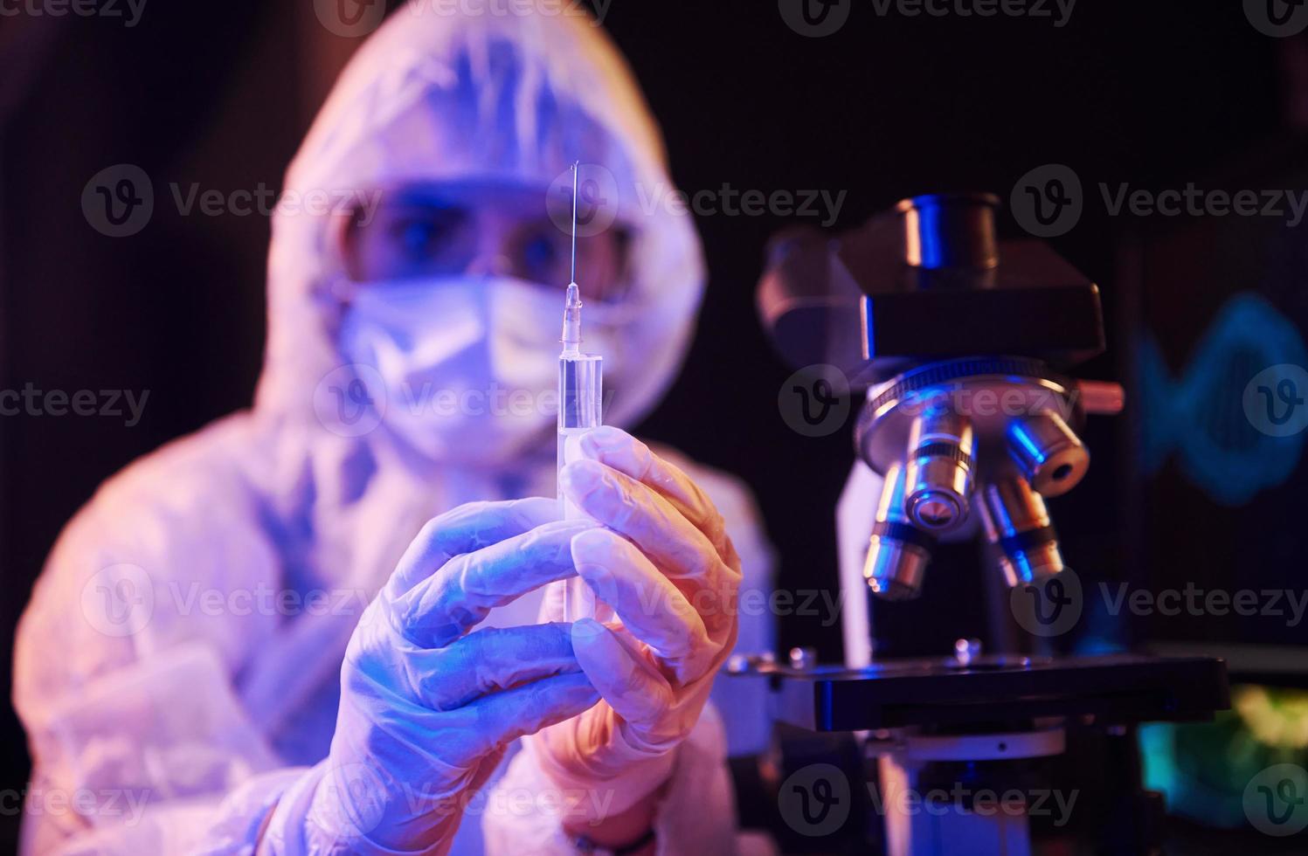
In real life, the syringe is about 0.137 meters long.
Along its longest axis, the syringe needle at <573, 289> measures 0.059 meters.
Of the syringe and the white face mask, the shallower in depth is the syringe.
